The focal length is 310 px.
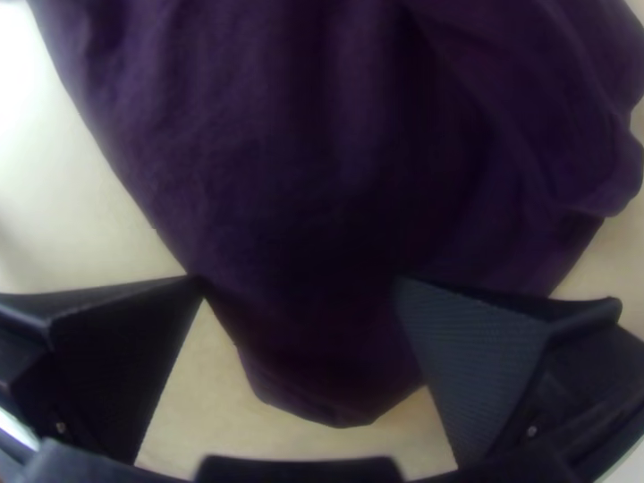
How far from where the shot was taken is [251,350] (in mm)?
101

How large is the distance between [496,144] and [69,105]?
0.197m

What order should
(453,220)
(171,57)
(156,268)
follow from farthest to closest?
1. (156,268)
2. (453,220)
3. (171,57)

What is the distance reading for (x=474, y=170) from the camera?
3.86 inches

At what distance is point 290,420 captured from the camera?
0.451 ft

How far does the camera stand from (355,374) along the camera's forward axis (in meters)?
0.106

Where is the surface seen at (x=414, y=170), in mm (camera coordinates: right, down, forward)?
(30, -22, 94)

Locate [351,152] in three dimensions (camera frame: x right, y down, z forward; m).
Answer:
(0.009, -0.026, 0.086)

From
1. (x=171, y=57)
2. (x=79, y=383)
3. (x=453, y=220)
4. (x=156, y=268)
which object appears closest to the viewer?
(x=79, y=383)

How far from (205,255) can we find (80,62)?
3.83 inches

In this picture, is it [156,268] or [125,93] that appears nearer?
[125,93]

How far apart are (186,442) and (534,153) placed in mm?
230

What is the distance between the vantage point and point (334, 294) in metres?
0.097

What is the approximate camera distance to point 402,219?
0.311ft

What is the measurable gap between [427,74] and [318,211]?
0.060 m

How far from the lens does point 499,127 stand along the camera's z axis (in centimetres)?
9.6

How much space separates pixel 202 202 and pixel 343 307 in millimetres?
55

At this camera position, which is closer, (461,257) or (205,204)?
(205,204)

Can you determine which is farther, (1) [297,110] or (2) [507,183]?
(2) [507,183]

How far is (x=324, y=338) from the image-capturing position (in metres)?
0.101

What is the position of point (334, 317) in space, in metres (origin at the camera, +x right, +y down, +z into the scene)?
(0.004, 0.025, 0.099)

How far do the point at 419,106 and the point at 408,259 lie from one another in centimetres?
5.0

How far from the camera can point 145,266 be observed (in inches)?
4.75
